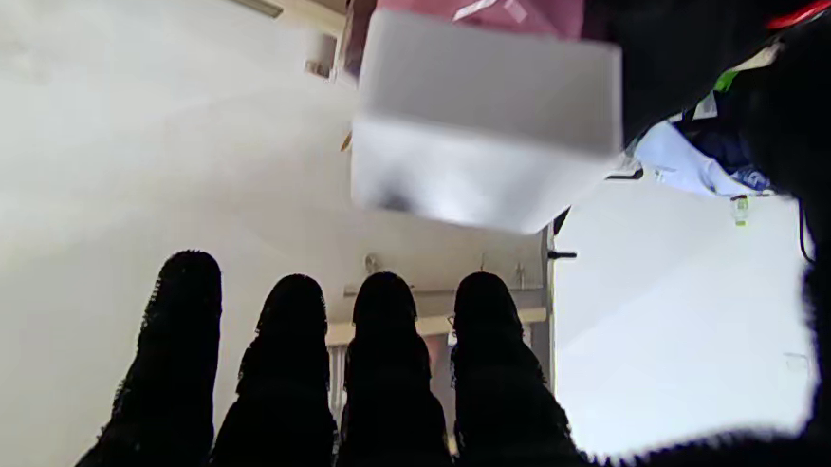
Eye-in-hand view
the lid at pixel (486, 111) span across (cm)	5.5
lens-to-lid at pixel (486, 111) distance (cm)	10.7
